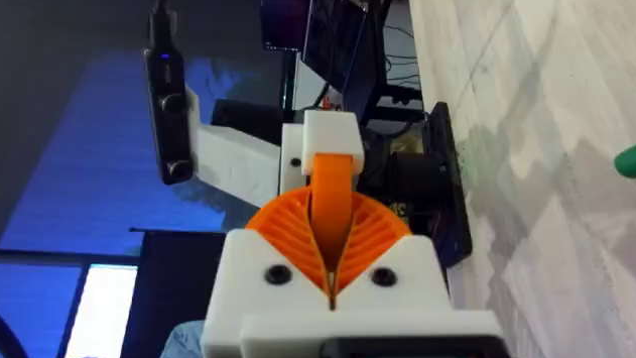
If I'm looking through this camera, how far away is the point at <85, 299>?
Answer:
218.5 centimeters
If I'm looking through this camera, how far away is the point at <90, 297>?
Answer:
219.0 centimeters
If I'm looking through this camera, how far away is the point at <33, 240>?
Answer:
222.4 centimeters
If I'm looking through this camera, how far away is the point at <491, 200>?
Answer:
34.9 centimeters
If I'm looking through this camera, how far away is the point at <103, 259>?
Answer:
223.6 centimeters
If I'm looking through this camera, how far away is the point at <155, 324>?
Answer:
173.4 centimeters
